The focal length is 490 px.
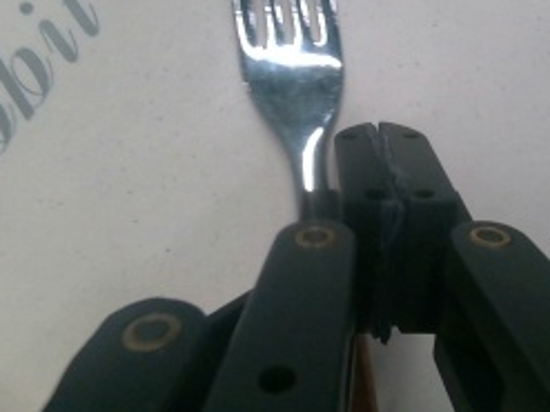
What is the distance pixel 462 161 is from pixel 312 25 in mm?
49

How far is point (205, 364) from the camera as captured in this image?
0.064 metres

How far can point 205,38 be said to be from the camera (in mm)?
118

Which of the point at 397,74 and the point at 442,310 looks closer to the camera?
the point at 442,310

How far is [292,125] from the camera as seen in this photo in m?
0.114

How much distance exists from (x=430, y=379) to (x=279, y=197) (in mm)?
55

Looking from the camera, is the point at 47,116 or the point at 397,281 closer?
the point at 397,281

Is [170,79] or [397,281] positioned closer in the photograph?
[397,281]

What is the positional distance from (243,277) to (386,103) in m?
0.053

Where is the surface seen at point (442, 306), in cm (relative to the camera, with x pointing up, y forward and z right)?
(-1.8, 8.3, 3.0)

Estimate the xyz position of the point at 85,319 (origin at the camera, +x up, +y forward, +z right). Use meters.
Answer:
(-0.025, 0.113, -0.041)

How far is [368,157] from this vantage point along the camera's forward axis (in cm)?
9.3

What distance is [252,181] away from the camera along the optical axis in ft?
0.373

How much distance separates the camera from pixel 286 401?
0.051 m

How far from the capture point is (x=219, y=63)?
11.7cm

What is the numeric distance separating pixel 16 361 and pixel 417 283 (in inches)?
3.45

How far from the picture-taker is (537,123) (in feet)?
0.367

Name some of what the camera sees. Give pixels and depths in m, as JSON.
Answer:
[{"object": "fork", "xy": [290, 45], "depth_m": 0.116}]
